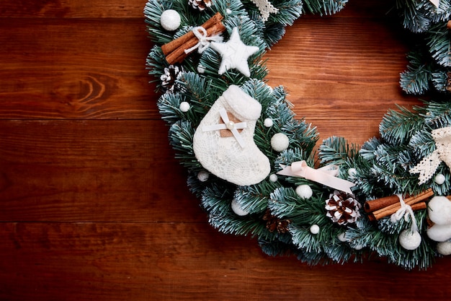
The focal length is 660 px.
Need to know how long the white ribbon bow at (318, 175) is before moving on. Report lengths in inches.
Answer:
About 3.5 inches.
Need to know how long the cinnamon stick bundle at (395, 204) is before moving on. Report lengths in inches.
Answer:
About 3.1 inches.
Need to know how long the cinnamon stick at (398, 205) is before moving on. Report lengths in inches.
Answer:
About 3.0 inches.
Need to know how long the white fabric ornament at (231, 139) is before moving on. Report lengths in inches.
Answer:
About 4.1 inches.
